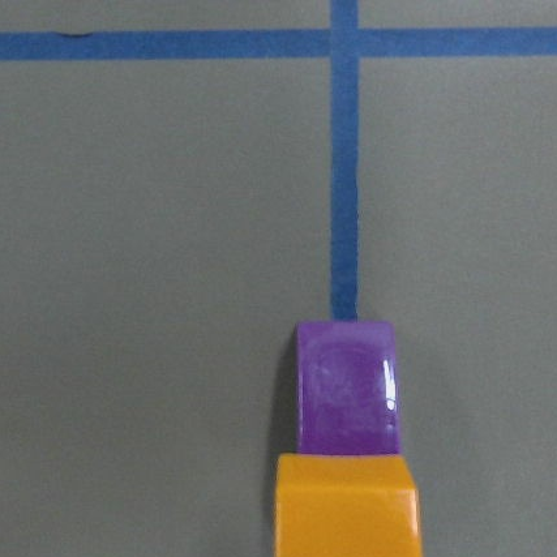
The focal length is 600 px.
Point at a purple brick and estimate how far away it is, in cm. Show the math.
Position in the image: (346, 386)
Edges: (298, 388), (397, 388)
Size in the image = 397 - 298 = 99 px
Actual size ≈ 3.1 cm
Distance = focal length × actual size / size in the image = 600 × 3.1 / 99 = 18.8 cm
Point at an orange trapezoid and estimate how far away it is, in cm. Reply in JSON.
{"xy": [343, 538], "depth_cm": 13.4}
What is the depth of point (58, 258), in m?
0.214
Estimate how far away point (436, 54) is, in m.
0.211
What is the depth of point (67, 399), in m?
0.215
